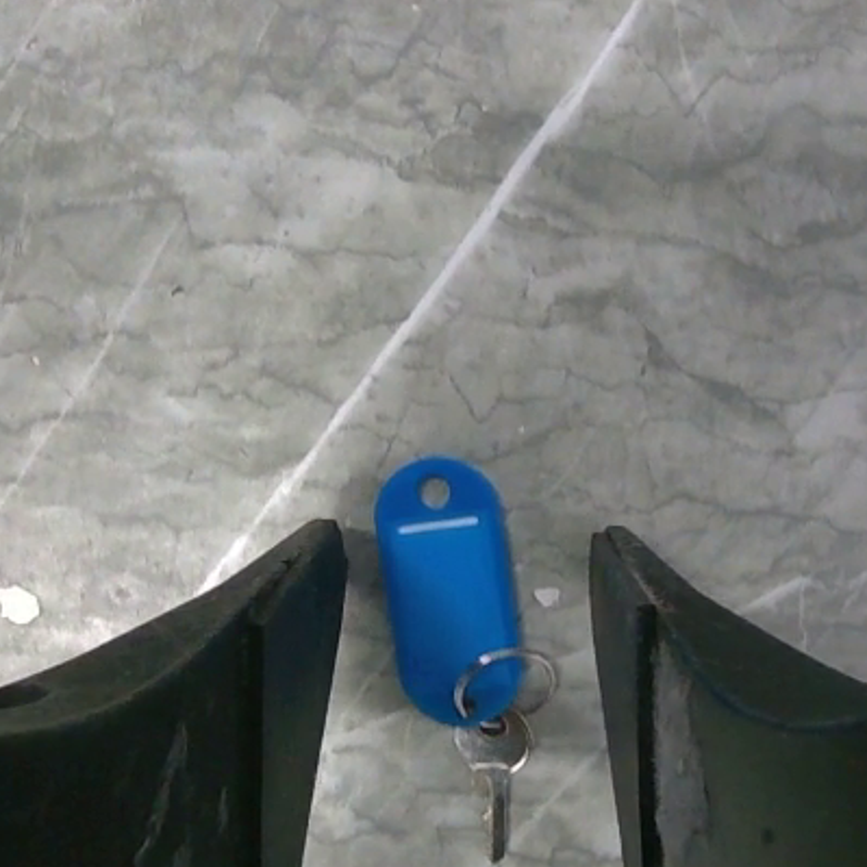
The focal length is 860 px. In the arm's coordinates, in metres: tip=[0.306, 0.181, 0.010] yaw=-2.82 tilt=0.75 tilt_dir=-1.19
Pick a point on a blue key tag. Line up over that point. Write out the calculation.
Blue key tag: pixel (446, 587)
Spot straight below the gripper: (480, 533)
Error right in the picture ≈ -0.006 m
Error up in the picture ≈ -0.009 m
Picture right, in the arm's axes = (cos(yaw), sin(yaw)) = (cos(-2.82), sin(-2.82)) = (-0.949, -0.316)
Picture up, in the arm's axes = (-sin(yaw), cos(yaw)) = (0.316, -0.949)
Move = error right × picture right + error up × picture up = -0.006 × (-0.949, -0.316) + (-0.009) × (0.316, -0.949) = (0.003, 0.010) m
Target = tip + move = (0.306, 0.181) + (0.003, 0.010) = (0.309, 0.191) m
Length of the move = √(0.003² + 0.010²) = 0.010 m
Lined up before moving (within 0.02 m)? 0.010 < 0.02, so yes
